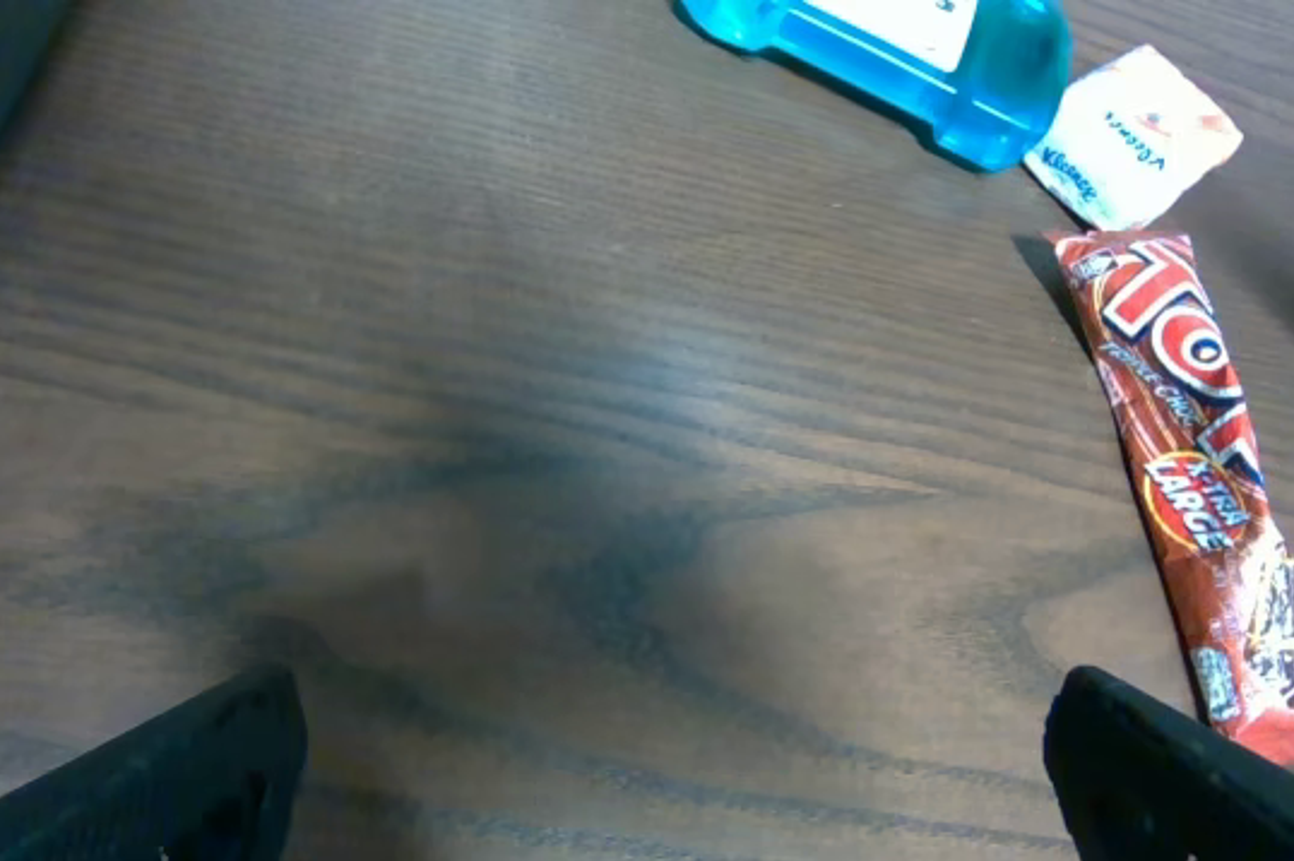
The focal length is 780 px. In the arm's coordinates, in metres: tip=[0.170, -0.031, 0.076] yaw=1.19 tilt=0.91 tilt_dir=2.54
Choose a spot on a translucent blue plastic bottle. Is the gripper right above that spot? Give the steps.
Translucent blue plastic bottle: pixel (960, 61)
Spot straight below the gripper: (555, 741)
Gap right in the image ≈ 0.114 m
Gap up in the image ≈ 0.209 m
Image right, in the arm's axes = (cos(yaw), sin(yaw)) = (cos(1.19), sin(1.19)) = (0.372, 0.928)
Image up, in the arm's axes = (-sin(yaw), cos(yaw)) = (-0.928, 0.372)
Move = gap right · image right + gap up · image up = 0.114 · (0.372, 0.928) + 0.209 · (-0.928, 0.372) = (-0.152, 0.184) m
New position = tip + move = (0.170, -0.031) + (-0.152, 0.184) = (0.018, 0.153) m
Distance to move = √((-0.152)² + 0.184²) = 0.239 m
Lined up (within 0.02 m)? 0.239 ≥ 0.02, so no
